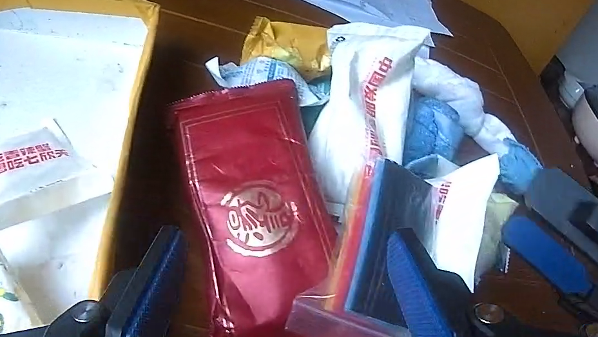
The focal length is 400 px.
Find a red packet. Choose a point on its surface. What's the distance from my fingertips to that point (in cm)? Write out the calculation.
Where the fingertips would meet: at (287, 232), depth ≈ 13.1 cm
Red packet: at (256, 197), depth ≈ 19.6 cm
Ahead = object depth − fingertip depth = 19.6 − 13.1 = 6.5 cm
Right of the fingertips ≈ -1.6 cm
Down from the fingertips ≈ -0.1 cm
Straight-line distance = √(ahead² + right² + down²) = √(6.5² + (-1.6)² + (-0.1)²) = 6.7 cm
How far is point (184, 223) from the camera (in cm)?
20.9
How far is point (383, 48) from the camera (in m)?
0.229
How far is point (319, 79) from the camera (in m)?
0.287
